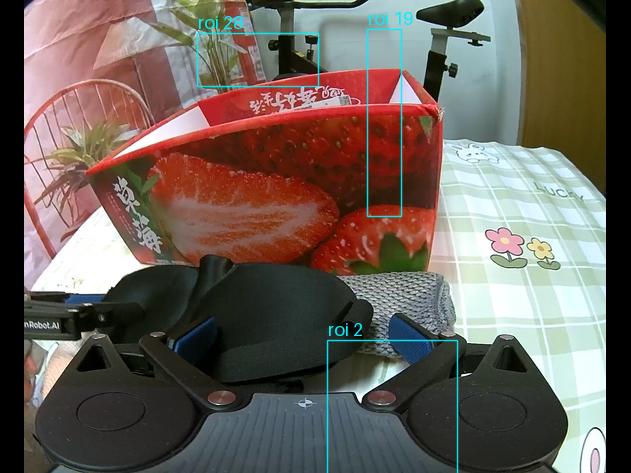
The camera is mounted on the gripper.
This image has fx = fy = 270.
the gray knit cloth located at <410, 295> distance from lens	0.15 metres
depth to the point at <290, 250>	0.20 metres
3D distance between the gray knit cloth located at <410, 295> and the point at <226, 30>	1.00 metres
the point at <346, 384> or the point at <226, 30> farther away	the point at <226, 30>
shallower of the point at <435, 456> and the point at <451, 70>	the point at <435, 456>
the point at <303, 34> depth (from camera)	1.01 metres
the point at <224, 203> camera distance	0.18 metres
